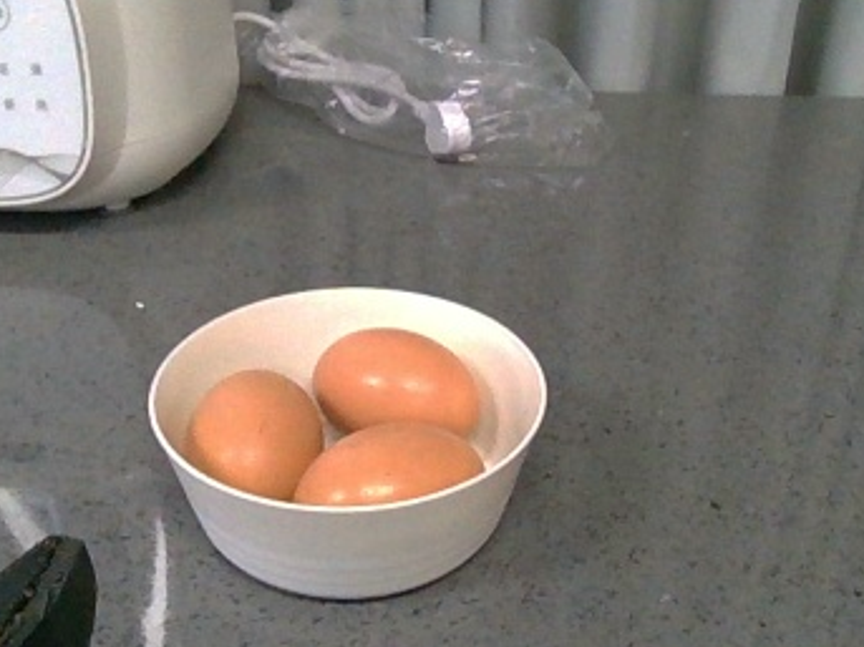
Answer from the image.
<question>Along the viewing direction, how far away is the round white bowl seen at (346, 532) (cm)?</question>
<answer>I'd say 25.9cm.</answer>
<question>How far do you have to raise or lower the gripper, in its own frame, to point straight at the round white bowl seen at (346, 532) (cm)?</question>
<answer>It's 10.3cm down in the gripper's frame.</answer>
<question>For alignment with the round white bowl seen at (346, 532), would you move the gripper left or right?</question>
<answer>Left, judging by the image.</answer>
